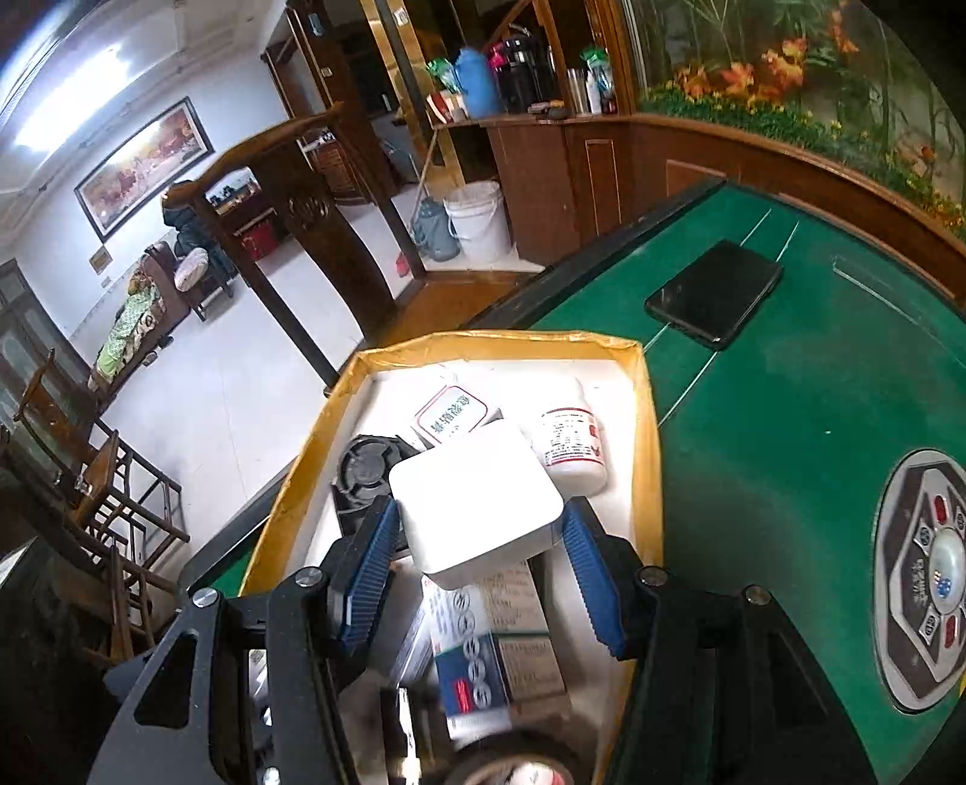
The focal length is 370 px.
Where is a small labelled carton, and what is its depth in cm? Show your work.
Position in the image: (453, 410)
Opposite edges: (414, 430), (479, 398)
Apparent span = sqrt((479 - 414)^2 + (430 - 398)^2) = 72 px
Real span: about 3.5 cm
Distance from the camera = focal length * real span / apparent span = 370 * 3.5 / 72 = 18.0 cm
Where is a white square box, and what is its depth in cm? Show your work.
Position in the image: (480, 500)
Opposite edges: (406, 535), (547, 474)
Apparent span = sqrt((547 - 406)^2 + (535 - 474)^2) = 154 px
Real span: about 4.8 cm
Distance from the camera = focal length * real span / apparent span = 370 * 4.8 / 154 = 11.5 cm
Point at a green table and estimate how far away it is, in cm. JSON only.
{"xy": [785, 434], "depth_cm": 17.2}
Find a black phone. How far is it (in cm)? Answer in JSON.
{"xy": [712, 293], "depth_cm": 24.8}
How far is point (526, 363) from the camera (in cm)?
20.9
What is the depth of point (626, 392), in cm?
18.9
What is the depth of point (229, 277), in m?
2.67
